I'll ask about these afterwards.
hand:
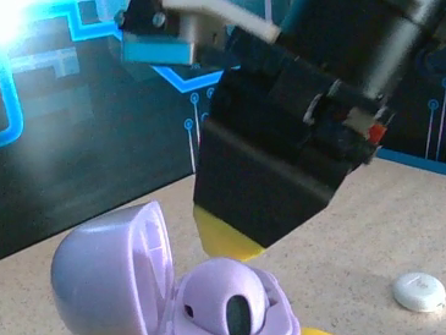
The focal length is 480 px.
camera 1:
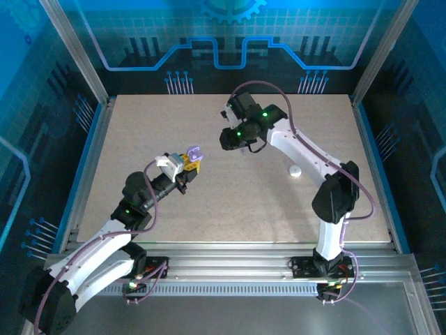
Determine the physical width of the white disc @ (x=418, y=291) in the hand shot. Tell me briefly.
About 5.0cm.
